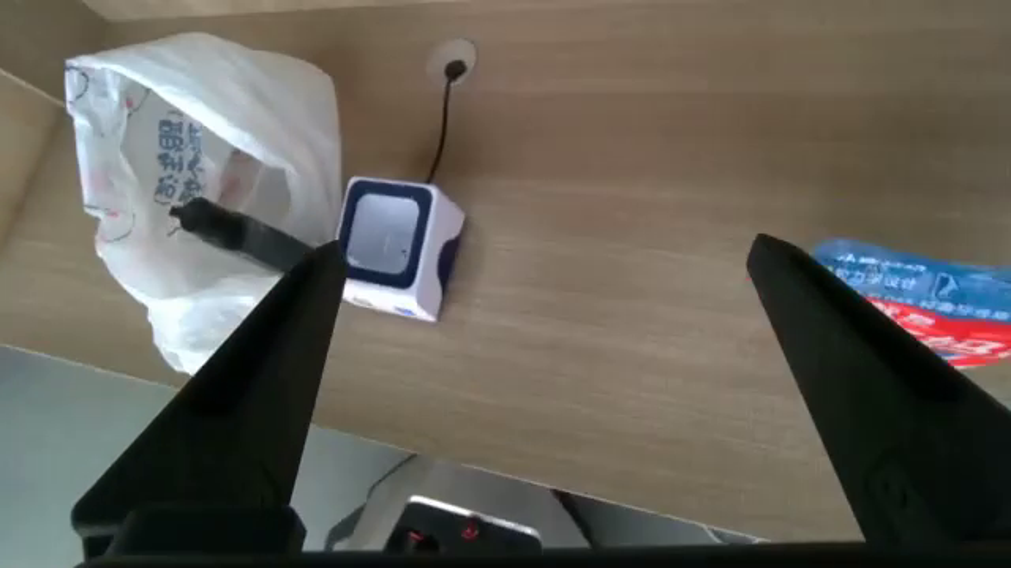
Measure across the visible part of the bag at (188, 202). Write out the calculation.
True size ~ 25.8 cm
Edge pixels: (99, 218), (340, 177)
Size in pixels = sqrt((340 - 99)**2 + (218 - 177)**2) = 244 px
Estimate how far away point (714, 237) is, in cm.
43.5
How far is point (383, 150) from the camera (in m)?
0.555
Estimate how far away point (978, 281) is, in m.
0.232
